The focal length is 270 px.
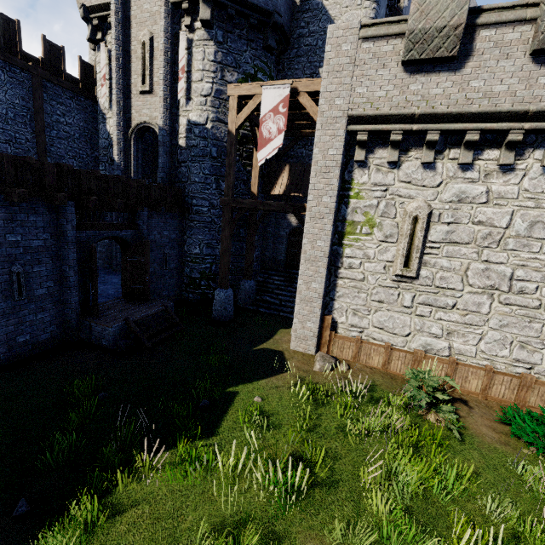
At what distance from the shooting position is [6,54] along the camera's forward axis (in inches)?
469

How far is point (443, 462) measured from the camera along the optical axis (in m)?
6.20

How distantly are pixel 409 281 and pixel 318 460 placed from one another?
6190mm

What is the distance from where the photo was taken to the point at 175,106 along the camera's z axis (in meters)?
13.3

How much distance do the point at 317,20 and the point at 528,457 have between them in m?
19.6

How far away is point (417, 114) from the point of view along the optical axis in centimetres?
793

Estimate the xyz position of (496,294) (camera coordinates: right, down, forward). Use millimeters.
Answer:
(6889, 669, 8398)

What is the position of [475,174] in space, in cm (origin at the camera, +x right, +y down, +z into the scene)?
(604, -290, 811)

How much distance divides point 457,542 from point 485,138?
9.57 m

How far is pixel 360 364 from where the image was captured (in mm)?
9852

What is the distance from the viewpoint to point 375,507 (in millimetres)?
4793

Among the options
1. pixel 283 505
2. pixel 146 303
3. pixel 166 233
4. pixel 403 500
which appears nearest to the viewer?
pixel 283 505

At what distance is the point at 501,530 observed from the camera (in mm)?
3686

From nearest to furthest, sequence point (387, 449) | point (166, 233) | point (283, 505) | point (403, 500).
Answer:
1. point (283, 505)
2. point (403, 500)
3. point (387, 449)
4. point (166, 233)

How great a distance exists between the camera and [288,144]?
15.6 meters

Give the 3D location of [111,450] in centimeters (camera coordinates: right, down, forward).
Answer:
(-324, 358, 547)

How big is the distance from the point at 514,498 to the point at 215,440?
20.4 ft

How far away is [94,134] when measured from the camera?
1617 centimetres

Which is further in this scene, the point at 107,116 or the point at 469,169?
the point at 107,116

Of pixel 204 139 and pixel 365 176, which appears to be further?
pixel 204 139

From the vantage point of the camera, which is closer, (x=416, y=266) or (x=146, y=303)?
(x=416, y=266)

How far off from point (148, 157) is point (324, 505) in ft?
59.2

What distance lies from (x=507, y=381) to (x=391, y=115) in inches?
352
